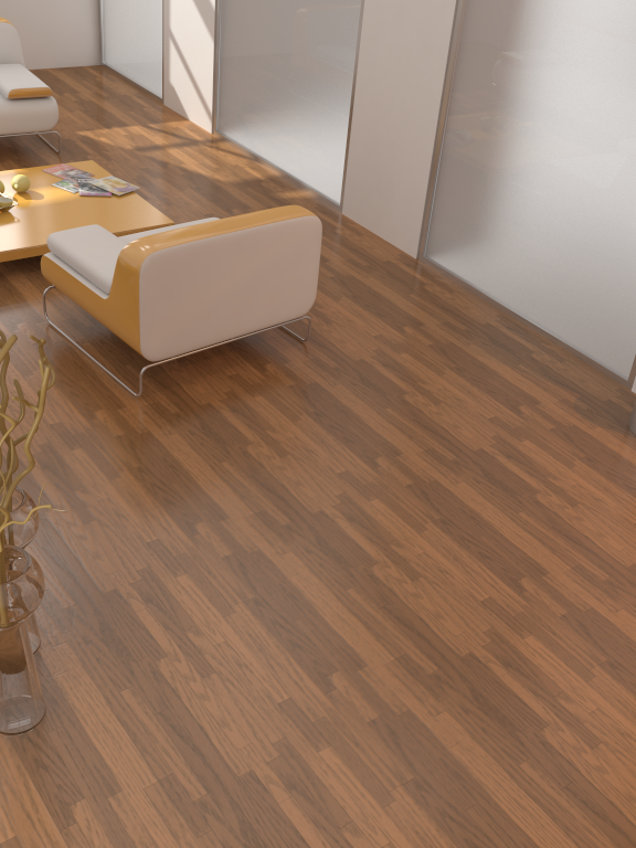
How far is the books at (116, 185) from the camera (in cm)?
545.6
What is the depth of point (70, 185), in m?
5.439
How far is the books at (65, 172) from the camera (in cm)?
555.7
